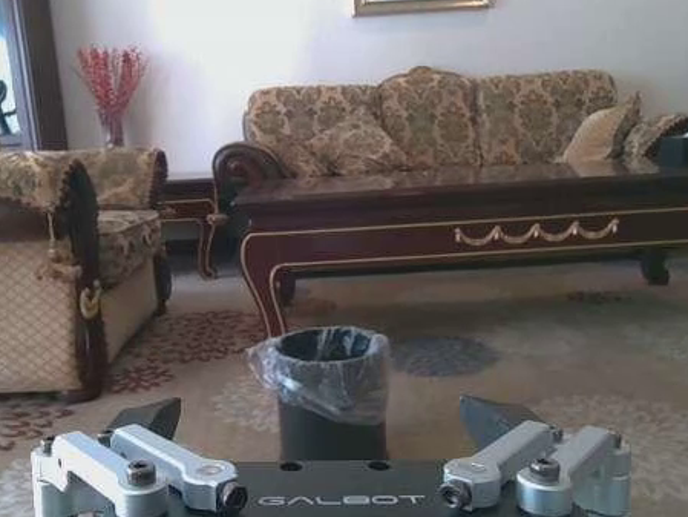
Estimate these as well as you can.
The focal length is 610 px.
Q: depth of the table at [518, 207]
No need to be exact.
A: 1.7 metres.
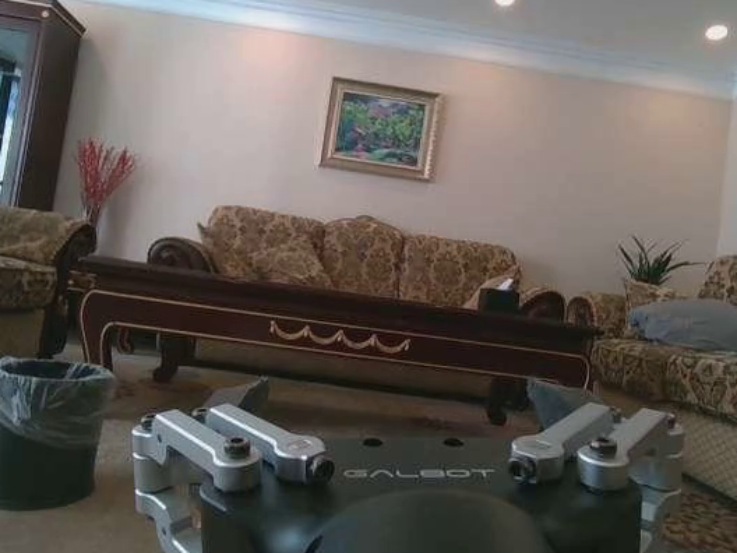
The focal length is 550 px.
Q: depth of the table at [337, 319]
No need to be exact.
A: 1.8 metres.
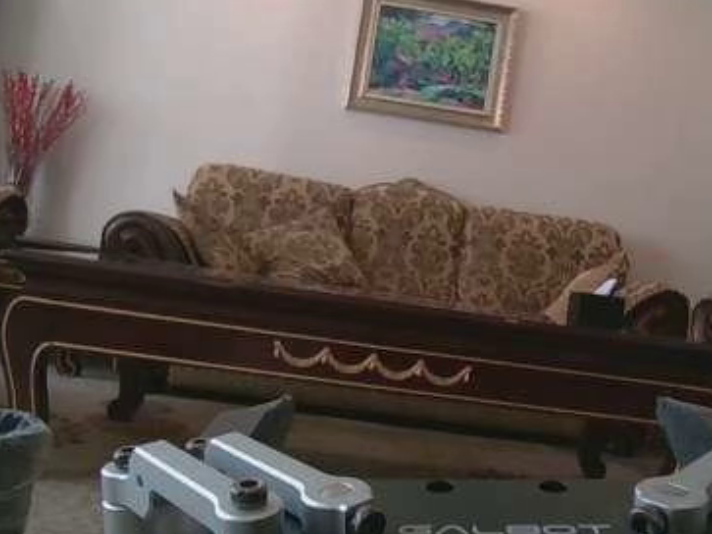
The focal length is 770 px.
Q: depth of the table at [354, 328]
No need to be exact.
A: 1.8 metres.
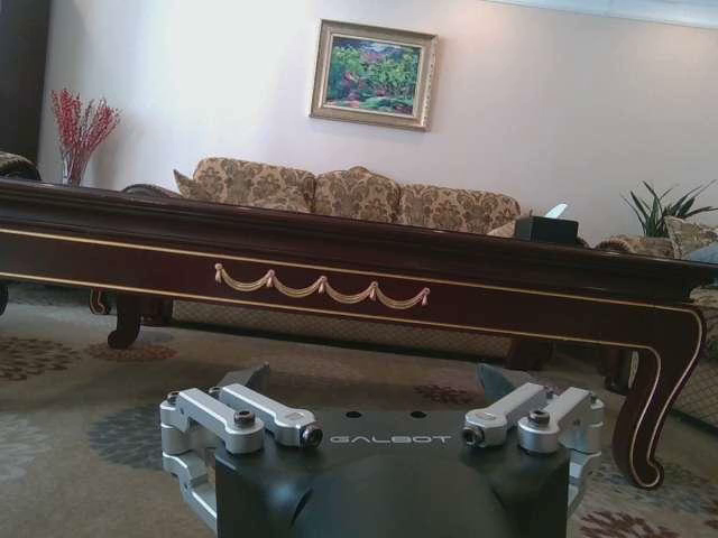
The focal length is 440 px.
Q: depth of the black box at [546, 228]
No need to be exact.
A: 1.1 metres.
